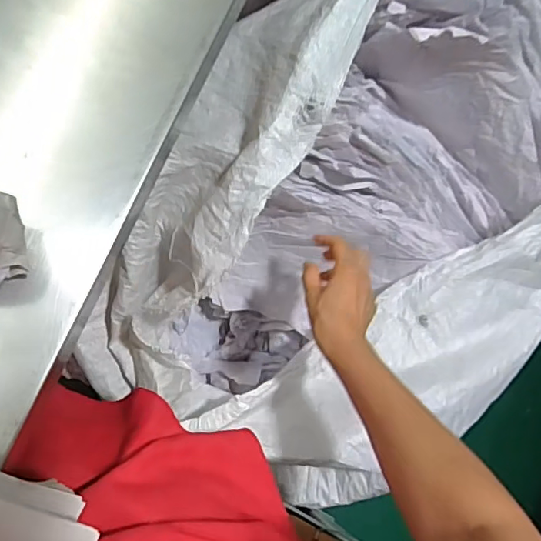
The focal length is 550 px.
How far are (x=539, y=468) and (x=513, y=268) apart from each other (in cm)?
72.9

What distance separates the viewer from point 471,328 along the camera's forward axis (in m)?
0.736

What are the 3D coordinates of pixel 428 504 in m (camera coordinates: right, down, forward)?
(0.107, 0.165, 0.399)

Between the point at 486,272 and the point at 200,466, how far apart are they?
1.416 feet

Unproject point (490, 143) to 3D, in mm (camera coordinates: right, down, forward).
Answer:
(254, -148, 732)

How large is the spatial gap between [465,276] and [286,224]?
227 millimetres

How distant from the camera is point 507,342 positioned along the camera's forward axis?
73.0cm

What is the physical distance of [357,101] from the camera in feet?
2.152

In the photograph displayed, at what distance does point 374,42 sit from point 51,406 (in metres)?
0.520

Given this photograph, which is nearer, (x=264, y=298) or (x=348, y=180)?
(x=348, y=180)

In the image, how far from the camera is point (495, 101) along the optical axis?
694 millimetres

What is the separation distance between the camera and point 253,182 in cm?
58.7

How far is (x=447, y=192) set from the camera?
0.765 metres

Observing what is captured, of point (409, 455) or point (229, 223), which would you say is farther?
point (229, 223)

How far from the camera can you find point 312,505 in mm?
727

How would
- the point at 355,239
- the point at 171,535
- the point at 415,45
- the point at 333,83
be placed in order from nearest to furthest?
the point at 171,535, the point at 333,83, the point at 415,45, the point at 355,239

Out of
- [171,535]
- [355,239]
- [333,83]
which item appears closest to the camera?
[171,535]

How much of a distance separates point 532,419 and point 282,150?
3.359 feet

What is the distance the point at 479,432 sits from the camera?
1412mm

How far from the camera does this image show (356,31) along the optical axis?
58.1cm

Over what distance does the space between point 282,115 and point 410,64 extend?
186 millimetres

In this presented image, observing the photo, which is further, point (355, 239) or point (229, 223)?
point (355, 239)

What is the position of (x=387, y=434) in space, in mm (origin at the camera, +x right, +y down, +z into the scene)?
(91, 134, 459)
